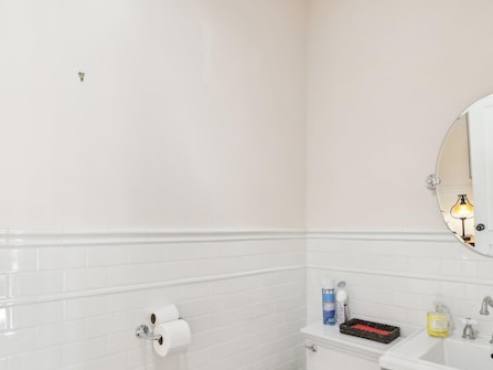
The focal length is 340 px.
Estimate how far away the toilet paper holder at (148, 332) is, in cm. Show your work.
Opposite edges: (135, 331), (161, 336)
Physical size ≈ 10.6 cm
Size in the image = √((161 − 135)² + (336 − 331)²) = 26 px
Distance from the camera = focal length × physical size / size in the image = 340 × 10.6 / 26 = 138.6 cm
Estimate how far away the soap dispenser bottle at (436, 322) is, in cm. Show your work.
Opposite edges: (438, 301), (438, 337)
Physical size ≈ 15.9 cm
Size in the image = 337 − 301 = 36 px
Distance from the camera = focal length × physical size / size in the image = 340 × 15.9 / 36 = 150.2 cm
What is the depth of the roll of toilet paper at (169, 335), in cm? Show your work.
Opposite edges: (152, 340), (191, 340)
Physical size ≈ 14.9 cm
Size in the image = 191 − 152 = 39 px
Distance from the camera = focal length × physical size / size in the image = 340 × 14.9 / 39 = 129.9 cm
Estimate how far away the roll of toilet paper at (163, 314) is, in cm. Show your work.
Opposite edges: (149, 318), (178, 310)
Physical size ≈ 12.1 cm
Size in the image = √((178 − 149)² + (318 − 310)²) = 30 px
Distance from the camera = focal length × physical size / size in the image = 340 × 12.1 / 30 = 137.1 cm
